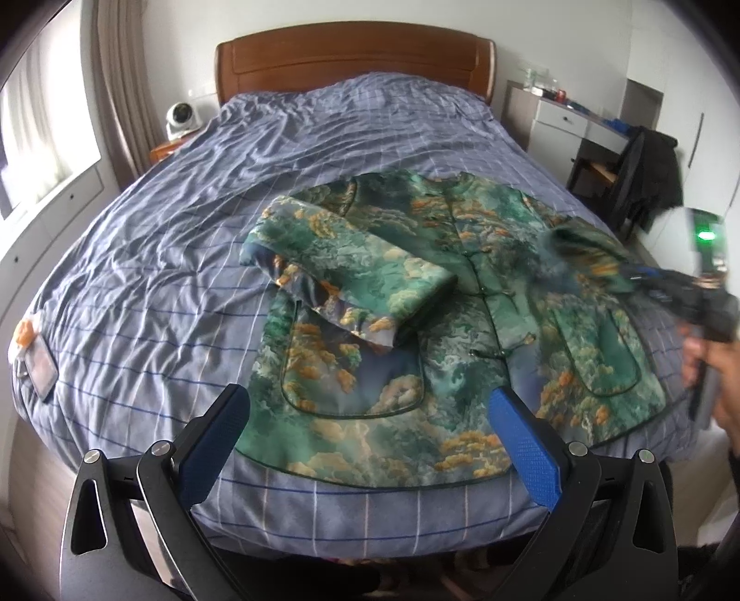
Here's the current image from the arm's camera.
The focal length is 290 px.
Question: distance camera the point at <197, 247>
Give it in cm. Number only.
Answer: 44

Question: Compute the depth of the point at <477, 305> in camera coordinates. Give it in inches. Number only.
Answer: 13

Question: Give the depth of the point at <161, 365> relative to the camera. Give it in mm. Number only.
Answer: 290

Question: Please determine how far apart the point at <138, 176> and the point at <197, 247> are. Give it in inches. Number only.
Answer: 77

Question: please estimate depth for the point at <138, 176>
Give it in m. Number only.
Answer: 1.45

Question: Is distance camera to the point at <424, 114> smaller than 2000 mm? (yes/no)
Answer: Yes.

